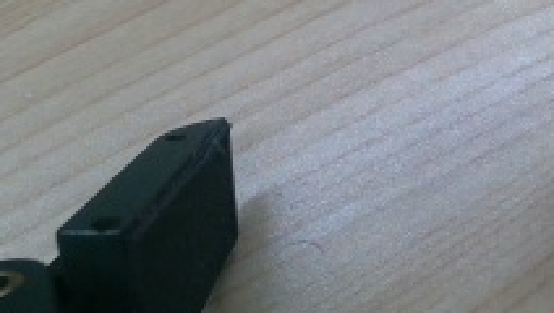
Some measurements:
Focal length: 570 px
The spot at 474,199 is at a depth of 151mm.
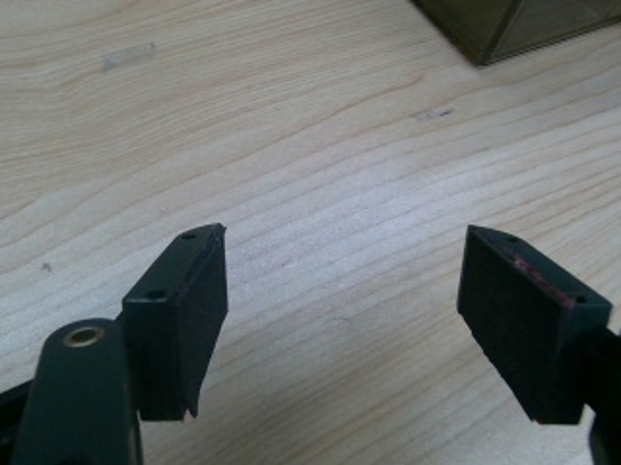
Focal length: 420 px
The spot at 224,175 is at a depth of 147mm.
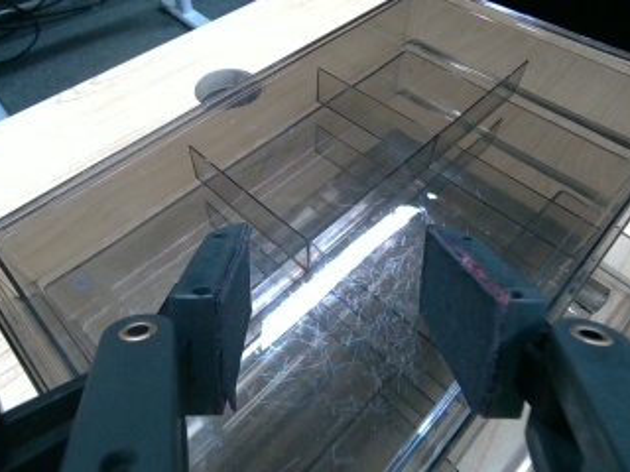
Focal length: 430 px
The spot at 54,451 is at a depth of 58mm.
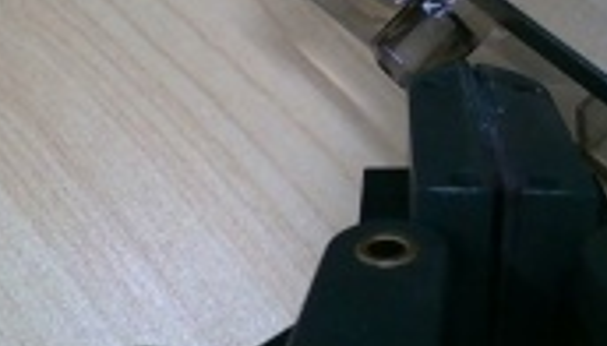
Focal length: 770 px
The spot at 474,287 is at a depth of 75mm.
